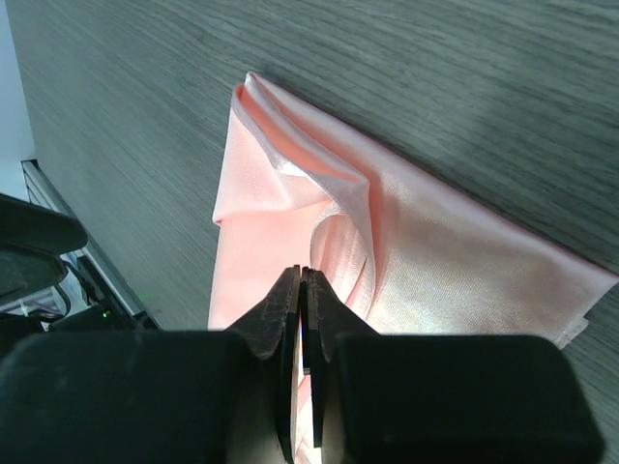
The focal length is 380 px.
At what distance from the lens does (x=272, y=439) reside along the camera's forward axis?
0.074 metres

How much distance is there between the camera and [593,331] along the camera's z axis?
0.364 ft

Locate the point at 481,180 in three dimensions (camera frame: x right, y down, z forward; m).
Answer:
(0.054, -0.016, 0.120)

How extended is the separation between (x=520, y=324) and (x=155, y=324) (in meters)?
0.347

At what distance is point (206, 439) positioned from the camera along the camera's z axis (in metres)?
0.037

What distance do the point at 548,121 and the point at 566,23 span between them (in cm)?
2.4

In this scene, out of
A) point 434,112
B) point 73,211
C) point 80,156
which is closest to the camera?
point 434,112

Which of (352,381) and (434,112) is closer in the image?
(352,381)

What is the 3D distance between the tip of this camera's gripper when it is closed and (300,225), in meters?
0.029

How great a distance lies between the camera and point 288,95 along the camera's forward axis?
15.7 centimetres

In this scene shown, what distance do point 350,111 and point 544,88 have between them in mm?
65

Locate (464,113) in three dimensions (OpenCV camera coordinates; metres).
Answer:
(0.048, -0.037, 0.117)

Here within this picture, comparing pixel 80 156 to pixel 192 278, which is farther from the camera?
pixel 80 156

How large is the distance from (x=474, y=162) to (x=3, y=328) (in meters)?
0.439

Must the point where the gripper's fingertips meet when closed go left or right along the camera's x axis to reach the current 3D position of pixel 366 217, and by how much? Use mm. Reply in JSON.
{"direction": "right", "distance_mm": 23}

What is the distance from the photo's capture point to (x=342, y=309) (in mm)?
98

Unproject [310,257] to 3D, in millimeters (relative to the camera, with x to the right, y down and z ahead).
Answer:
(0, 11, 160)

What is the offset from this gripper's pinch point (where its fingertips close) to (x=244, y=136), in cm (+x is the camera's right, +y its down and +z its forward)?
(-2.7, -6.0, 1.8)

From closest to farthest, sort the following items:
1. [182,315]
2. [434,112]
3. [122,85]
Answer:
1. [434,112]
2. [122,85]
3. [182,315]

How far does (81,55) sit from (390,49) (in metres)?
0.283

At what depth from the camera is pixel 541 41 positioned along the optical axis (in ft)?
0.323

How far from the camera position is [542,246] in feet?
0.368

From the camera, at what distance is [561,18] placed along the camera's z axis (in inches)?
3.72

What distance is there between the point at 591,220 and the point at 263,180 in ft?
0.384

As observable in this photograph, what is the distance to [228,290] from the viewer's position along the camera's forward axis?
223 millimetres

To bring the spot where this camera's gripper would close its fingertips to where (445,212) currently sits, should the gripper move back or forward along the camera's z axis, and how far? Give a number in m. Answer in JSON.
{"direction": "back", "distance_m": 0.022}
